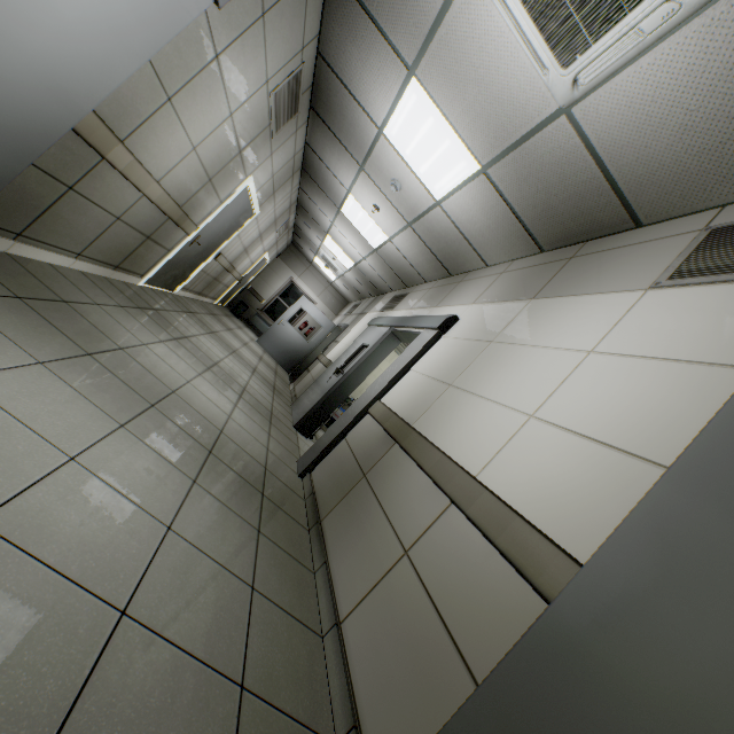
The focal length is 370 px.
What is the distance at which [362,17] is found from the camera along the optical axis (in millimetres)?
3047

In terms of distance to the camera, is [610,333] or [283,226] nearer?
[610,333]

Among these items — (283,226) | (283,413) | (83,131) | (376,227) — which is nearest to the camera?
(83,131)

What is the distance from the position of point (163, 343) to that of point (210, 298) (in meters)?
6.61

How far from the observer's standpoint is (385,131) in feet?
13.1

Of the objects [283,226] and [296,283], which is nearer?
[283,226]

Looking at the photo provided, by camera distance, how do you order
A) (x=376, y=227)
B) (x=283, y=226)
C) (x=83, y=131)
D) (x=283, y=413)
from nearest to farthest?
(x=83, y=131) → (x=283, y=413) → (x=376, y=227) → (x=283, y=226)

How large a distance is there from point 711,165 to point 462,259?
296cm

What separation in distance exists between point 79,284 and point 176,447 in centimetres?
208

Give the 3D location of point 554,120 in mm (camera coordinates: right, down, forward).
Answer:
(1283, -1684, 2512)

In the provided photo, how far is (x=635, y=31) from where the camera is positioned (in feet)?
5.87

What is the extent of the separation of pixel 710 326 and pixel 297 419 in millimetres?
4910

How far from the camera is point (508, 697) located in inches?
42.6

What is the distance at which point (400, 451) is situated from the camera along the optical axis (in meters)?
2.78

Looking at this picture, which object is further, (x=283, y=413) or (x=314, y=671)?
(x=283, y=413)

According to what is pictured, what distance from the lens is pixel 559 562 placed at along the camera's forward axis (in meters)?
1.29

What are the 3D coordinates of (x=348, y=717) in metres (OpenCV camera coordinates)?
(-0.08, 1.41, 1.47)

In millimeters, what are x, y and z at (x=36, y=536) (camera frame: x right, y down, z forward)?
(-1046, 535, 1160)

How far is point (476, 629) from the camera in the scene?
4.53 feet

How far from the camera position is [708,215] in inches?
86.4

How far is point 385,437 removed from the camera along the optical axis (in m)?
3.14

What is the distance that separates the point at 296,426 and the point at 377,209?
3.55 meters

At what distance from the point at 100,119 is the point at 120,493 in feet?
7.58
